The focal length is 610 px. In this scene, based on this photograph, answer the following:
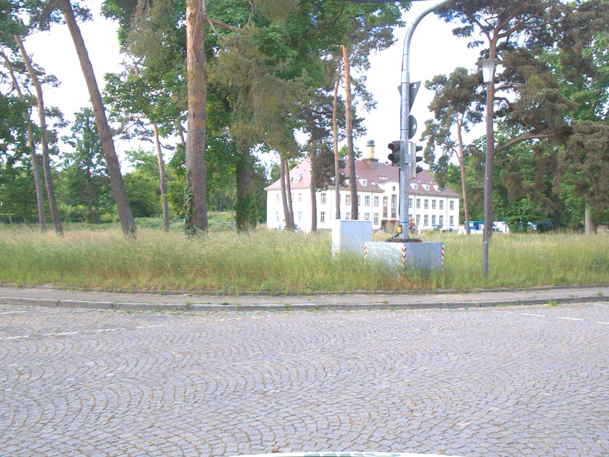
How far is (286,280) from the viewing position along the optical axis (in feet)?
46.2

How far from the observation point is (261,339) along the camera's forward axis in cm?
857

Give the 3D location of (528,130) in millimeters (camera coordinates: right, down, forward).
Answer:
(11064, -4606, 30029)

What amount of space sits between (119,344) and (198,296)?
17.3 feet

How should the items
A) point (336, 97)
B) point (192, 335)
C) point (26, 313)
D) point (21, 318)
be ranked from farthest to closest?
point (336, 97) → point (26, 313) → point (21, 318) → point (192, 335)

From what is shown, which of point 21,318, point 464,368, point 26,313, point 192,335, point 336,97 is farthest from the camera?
point 336,97

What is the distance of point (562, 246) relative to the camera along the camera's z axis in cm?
1645

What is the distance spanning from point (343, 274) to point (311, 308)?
245cm

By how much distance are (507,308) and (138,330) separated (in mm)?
7484

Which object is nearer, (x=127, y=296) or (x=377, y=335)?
(x=377, y=335)

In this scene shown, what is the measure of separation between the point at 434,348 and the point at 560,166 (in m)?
19.2

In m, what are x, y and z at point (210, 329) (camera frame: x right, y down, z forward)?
(-1.44, 1.47, 9.46)

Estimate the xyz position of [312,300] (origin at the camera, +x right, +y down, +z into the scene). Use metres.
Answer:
(0.18, 1.46, 13.17)

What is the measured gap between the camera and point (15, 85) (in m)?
48.3

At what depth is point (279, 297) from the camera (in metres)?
13.4

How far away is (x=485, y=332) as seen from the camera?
9.12 m

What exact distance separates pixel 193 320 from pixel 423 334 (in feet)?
13.7

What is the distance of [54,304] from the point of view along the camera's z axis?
12.4 m

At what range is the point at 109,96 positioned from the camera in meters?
25.9

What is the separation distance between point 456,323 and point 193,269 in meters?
6.65

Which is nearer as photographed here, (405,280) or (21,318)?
(21,318)

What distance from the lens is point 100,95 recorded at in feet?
84.1
